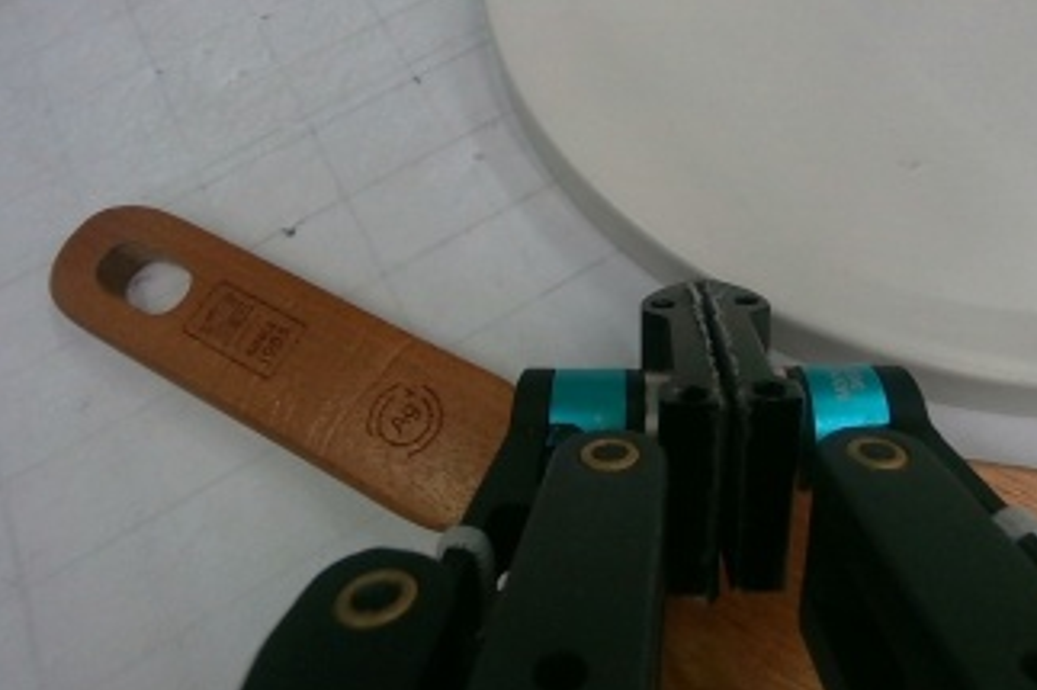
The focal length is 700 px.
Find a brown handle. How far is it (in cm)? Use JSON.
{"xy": [345, 389], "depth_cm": 11.1}
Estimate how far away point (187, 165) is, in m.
0.14
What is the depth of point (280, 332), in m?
0.12
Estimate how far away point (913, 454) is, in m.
0.07
